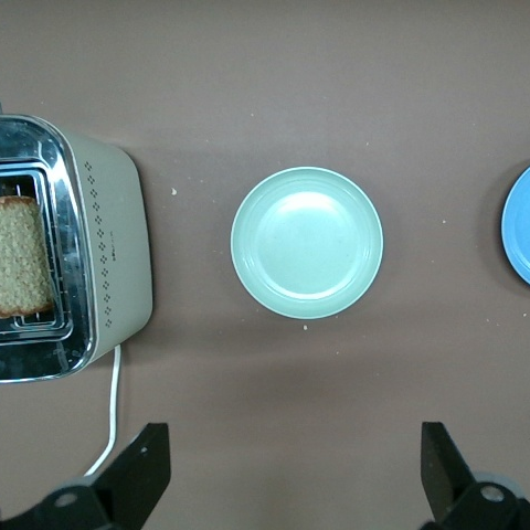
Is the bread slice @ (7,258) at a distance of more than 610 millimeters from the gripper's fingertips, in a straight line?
nope
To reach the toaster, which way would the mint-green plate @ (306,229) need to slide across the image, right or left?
left
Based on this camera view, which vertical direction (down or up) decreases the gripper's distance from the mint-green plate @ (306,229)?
up
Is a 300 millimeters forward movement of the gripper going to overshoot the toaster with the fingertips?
yep
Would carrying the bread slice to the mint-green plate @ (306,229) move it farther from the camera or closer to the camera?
farther
